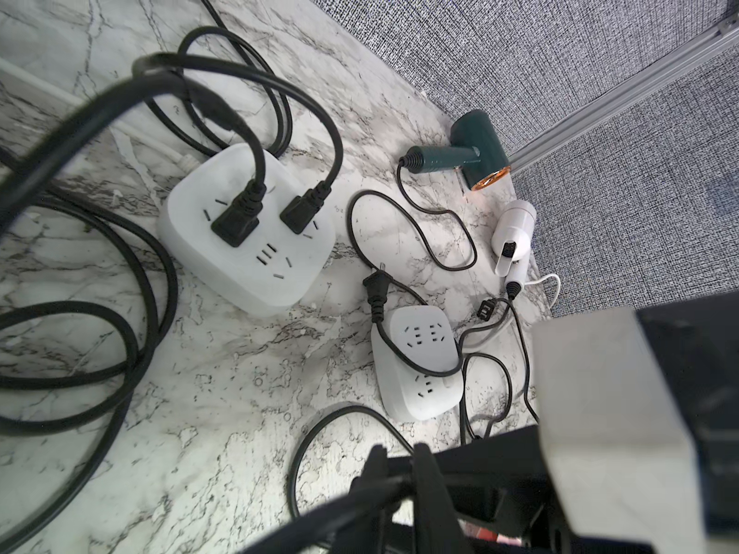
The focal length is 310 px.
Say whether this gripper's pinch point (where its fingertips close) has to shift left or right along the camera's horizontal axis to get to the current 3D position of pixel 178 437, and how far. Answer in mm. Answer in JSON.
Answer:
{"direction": "left", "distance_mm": 109}

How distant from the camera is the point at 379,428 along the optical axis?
0.854 feet

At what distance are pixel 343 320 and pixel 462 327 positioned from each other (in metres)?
0.192

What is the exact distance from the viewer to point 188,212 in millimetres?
185

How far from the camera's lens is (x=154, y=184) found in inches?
8.07

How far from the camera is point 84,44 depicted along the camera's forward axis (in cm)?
20.2

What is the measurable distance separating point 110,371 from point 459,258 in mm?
389

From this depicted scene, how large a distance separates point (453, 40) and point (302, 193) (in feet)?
1.447

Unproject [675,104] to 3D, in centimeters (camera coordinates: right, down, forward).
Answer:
(61.2, -32.4, 57.6)

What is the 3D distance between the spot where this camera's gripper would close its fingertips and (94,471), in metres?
0.144

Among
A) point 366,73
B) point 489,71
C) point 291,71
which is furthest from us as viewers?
point 489,71

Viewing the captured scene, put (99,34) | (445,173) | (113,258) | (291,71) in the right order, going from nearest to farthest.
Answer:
1. (113,258)
2. (99,34)
3. (291,71)
4. (445,173)

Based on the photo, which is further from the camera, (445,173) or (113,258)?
(445,173)

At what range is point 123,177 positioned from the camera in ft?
0.641

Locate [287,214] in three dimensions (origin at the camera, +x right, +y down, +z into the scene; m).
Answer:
(-0.055, -0.040, 0.222)

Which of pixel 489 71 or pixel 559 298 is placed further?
pixel 559 298

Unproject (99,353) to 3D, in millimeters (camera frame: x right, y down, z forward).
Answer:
(-132, 36, 164)

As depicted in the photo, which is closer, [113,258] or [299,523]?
[299,523]

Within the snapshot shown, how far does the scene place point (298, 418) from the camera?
0.717ft

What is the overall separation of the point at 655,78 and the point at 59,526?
3.175 ft

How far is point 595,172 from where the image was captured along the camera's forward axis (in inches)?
26.32

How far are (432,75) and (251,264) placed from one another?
0.519 meters

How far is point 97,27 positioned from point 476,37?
0.507 meters

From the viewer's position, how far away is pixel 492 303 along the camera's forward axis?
0.423 m

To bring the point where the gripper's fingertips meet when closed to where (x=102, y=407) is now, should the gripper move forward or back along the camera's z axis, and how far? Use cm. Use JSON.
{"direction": "forward", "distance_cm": 5.4}

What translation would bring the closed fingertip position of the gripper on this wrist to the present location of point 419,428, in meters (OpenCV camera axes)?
(0.040, 0.083, 0.196)

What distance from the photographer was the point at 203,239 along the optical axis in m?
0.184
